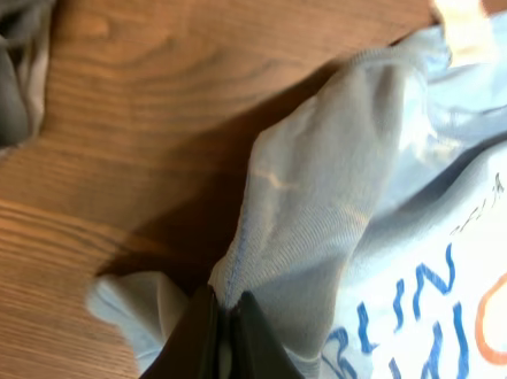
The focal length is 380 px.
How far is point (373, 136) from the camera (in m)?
0.211
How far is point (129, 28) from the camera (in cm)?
21.9
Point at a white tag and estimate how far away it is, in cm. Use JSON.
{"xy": [456, 4], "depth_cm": 21.1}
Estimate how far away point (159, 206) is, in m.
0.232
